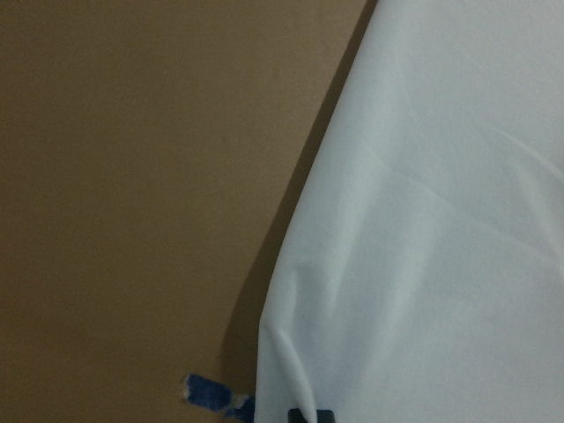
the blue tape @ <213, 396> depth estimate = 0.158 m
